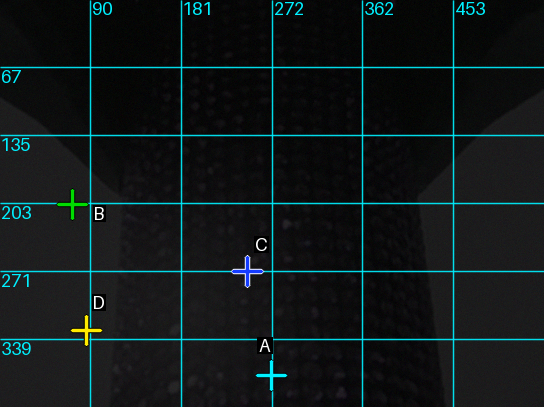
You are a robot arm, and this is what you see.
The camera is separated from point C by nine centimetres.
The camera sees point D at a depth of sixty-six centimetres.
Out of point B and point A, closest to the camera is point A.
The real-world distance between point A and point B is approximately sixty-two centimetres.
